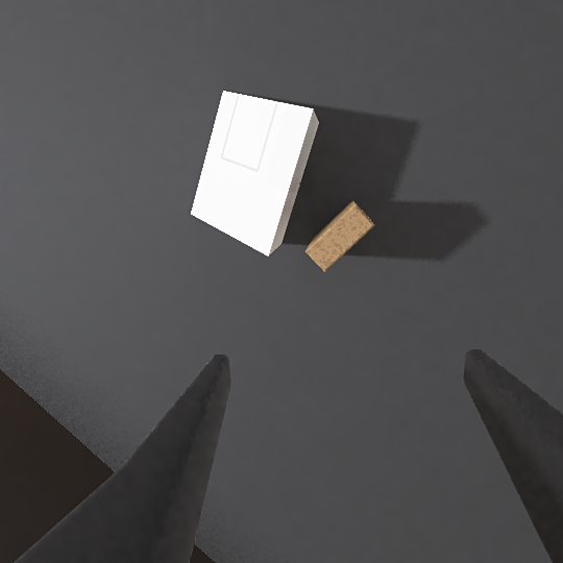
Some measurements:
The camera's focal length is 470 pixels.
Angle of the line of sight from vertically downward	14 deg
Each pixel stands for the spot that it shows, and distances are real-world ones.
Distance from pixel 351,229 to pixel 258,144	0.067m
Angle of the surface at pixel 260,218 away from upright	49 deg
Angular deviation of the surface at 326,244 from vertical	90 deg
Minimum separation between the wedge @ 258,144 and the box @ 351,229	0.016m
